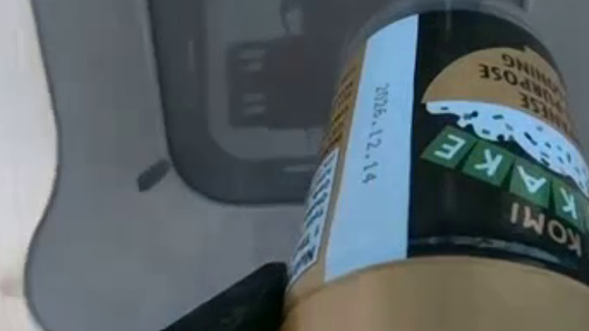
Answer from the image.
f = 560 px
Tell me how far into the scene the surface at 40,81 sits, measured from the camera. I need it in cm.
19.5 centimetres
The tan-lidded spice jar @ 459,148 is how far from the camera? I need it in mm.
83 millimetres
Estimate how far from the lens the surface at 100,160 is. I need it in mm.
200 millimetres
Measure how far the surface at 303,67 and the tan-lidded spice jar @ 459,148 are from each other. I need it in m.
0.108 metres
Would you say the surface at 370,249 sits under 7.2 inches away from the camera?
Yep
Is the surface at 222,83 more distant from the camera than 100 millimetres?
Yep
